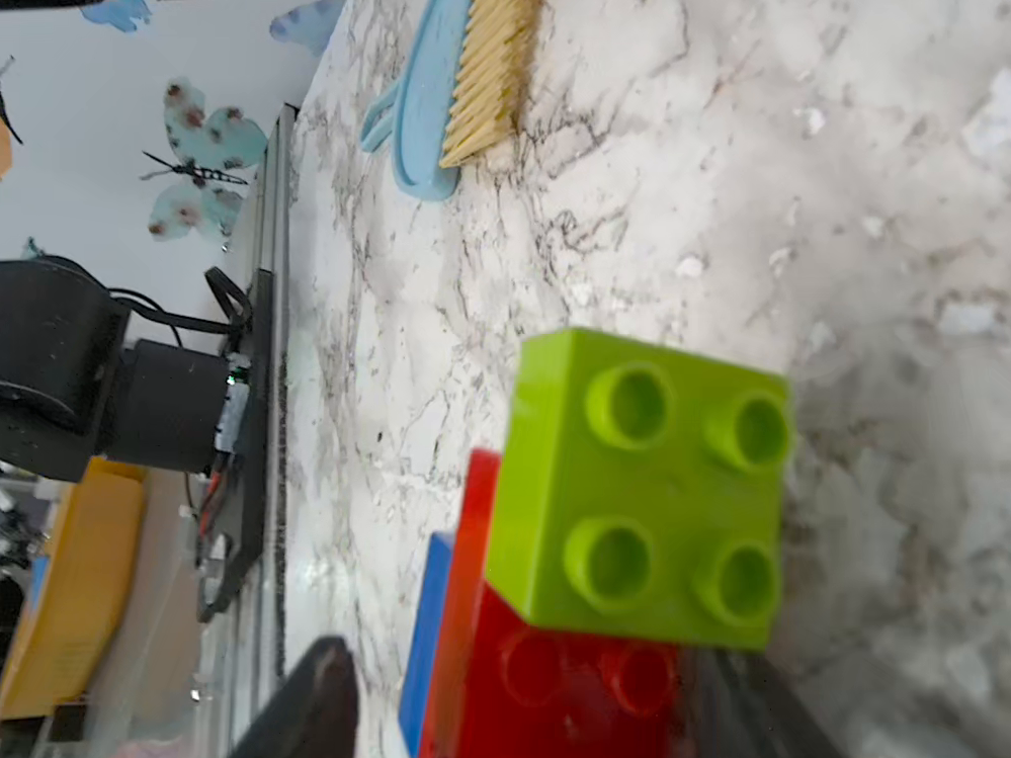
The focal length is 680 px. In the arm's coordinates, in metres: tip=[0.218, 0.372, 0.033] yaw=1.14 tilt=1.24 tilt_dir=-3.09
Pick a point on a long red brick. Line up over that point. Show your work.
Long red brick: pixel (548, 739)
Where the gripper would land: (515, 677)
Gap right in the picture ≈ 0.007 m
Gap up in the picture ≈ -0.007 m
Picture right, in the arm's axes = (cos(yaw), sin(yaw)) = (cos(1.14), sin(1.14)) = (0.418, 0.909)
Picture up, in the arm's axes = (-sin(yaw), cos(yaw)) = (-0.909, 0.418)
Move = gap right × picture right + gap up × picture up = 0.007 × (0.418, 0.909) + (-0.007) × (-0.909, 0.418) = (0.009, 0.003) m
New position = tip + move = (0.218, 0.372) + (0.009, 0.003) = (0.227, 0.375) m
Length of the move = √(0.009² + 0.003²) = 0.009 m
Lined up before moving (within 0.02 m)? 0.009 < 0.02, so yes
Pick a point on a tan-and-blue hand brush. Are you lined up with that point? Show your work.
Tan-and-blue hand brush: pixel (480, 22)
Where the gripper would land: (515, 677)
Gap right in the picture ≈ -0.052 m
Gap up in the picture ≈ 0.193 m
Picture right, in the arm's axes = (cos(yaw), sin(yaw)) = (cos(1.14), sin(1.14)) = (0.418, 0.909)
Picture up, in the arm's axes = (-sin(yaw), cos(yaw)) = (-0.909, 0.418)
Move = gap right × picture right + gap up × picture up = -0.052 × (0.418, 0.909) + 0.193 × (-0.909, 0.418) = (-0.197, 0.033) m
New position = tip + move = (0.218, 0.372) + (-0.197, 0.033) = (0.021, 0.405) m
Length of the move = √((-0.197)² + 0.033²) = 0.200 m
Lined up (within 0.02 m)? 0.200 ≥ 0.02, so no
